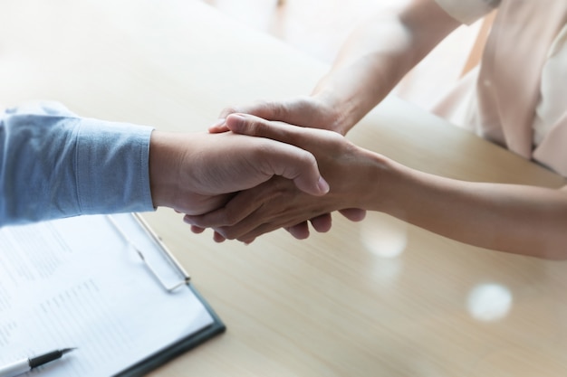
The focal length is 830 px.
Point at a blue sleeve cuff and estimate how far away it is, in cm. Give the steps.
Pixel: (112, 167)
Endpoints: (106, 121), (118, 212)
Size in the image = sqrt((118 - 106)^2 + (212 - 121)^2) = 92 px
Real size: about 8.7 cm
Depth = focal length * real size / size in the image = 830 * 8.7 / 92 = 78.5 cm
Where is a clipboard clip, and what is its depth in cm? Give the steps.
Pixel: (161, 246)
Endpoints: (110, 215), (183, 285)
Size in the image = sqrt((183 - 110)^2 + (285 - 215)^2) = 101 px
Real size: about 9.8 cm
Depth = focal length * real size / size in the image = 830 * 9.8 / 101 = 80.5 cm
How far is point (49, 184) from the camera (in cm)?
76.5
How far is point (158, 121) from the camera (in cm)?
92.7
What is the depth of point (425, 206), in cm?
87.5
